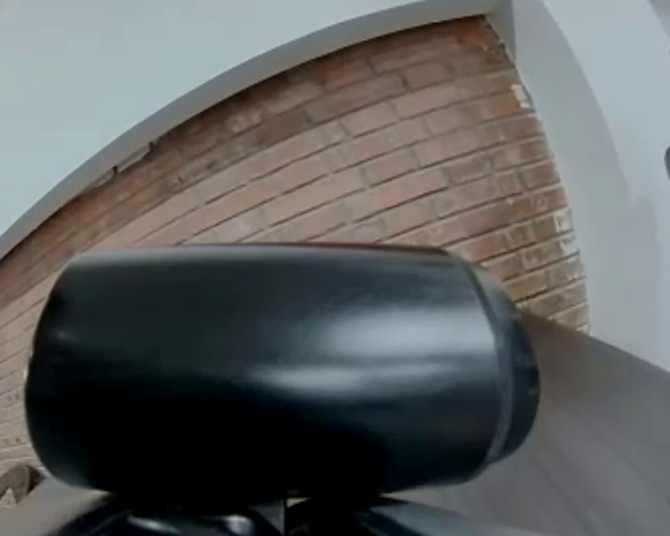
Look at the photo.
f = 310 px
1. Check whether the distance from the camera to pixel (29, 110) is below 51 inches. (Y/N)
Y.
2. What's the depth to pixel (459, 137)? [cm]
72.7 centimetres.
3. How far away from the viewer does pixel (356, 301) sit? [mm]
78 millimetres.
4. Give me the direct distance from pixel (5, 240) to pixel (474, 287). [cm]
108.4 centimetres.
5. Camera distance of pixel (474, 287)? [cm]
9.2 centimetres.
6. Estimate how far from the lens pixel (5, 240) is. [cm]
56.3 centimetres.
